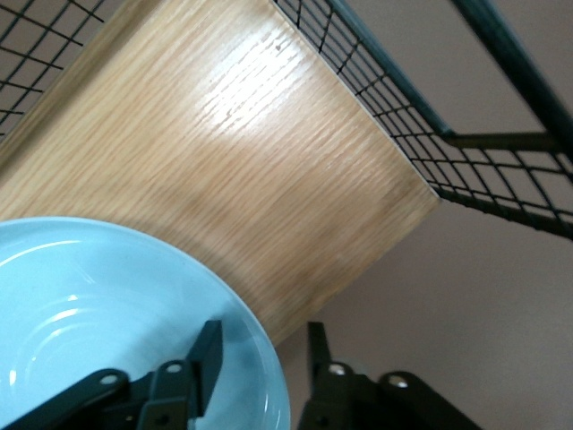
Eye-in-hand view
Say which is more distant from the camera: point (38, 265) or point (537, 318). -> point (537, 318)
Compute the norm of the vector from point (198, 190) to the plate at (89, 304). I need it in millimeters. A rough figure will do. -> approx. 71 mm
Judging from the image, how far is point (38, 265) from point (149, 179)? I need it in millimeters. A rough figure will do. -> approx. 60 mm
